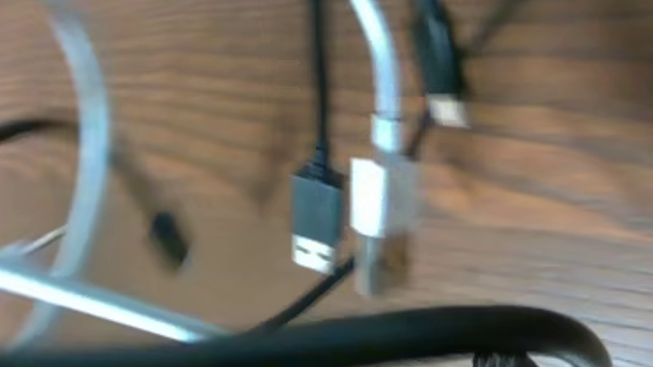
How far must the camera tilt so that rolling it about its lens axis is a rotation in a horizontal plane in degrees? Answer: 42 degrees
